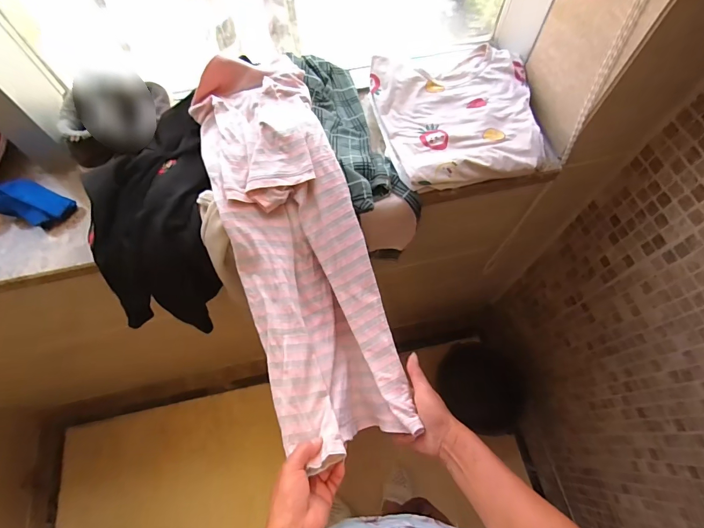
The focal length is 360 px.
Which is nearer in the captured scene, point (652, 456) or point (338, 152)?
point (338, 152)

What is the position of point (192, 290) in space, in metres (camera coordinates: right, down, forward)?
(-0.310, 0.051, 0.703)

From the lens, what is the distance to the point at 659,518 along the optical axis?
35.58 inches

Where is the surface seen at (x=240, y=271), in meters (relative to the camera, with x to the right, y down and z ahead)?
(-0.182, 0.013, 0.593)

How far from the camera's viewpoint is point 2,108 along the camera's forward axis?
599 mm

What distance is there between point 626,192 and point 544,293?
435 mm

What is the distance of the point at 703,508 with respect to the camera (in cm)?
76.6

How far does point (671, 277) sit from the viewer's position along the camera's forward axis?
0.734 m

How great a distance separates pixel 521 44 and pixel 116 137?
2.937 ft

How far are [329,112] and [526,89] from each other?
0.406 meters

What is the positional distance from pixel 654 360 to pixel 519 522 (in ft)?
2.075

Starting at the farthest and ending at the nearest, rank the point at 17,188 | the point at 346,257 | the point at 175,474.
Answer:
the point at 175,474 > the point at 17,188 > the point at 346,257

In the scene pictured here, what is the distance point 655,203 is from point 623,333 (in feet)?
1.056

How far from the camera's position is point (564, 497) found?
1.320 m

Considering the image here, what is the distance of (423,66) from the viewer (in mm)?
807

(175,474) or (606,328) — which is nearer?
(606,328)

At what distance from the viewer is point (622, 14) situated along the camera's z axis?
547mm

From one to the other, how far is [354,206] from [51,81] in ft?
2.188

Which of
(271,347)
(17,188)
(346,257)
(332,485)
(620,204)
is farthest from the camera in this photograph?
(620,204)

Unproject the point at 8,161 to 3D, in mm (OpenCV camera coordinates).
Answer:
(-782, -233, 821)

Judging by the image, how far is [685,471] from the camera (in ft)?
2.545

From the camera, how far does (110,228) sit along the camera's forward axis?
2.084 feet

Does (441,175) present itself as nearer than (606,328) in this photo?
Yes
